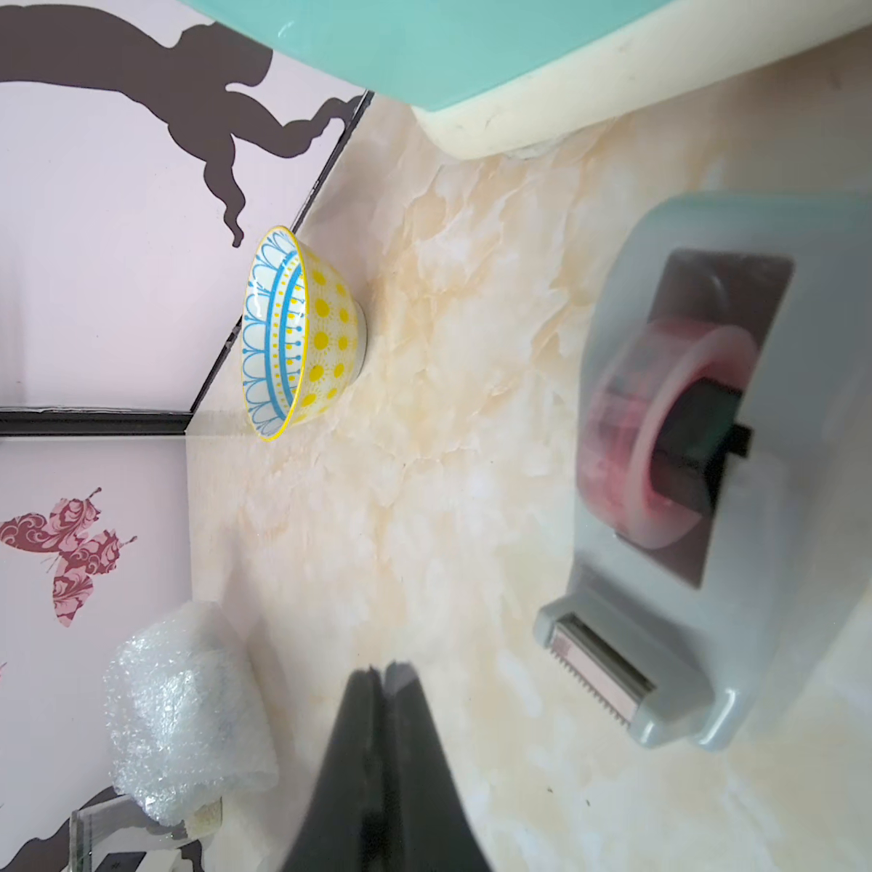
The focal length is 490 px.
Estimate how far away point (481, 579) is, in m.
0.218
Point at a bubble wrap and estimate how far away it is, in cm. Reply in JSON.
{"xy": [187, 716], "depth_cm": 42.2}
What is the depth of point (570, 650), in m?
0.127
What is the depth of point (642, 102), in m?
0.142
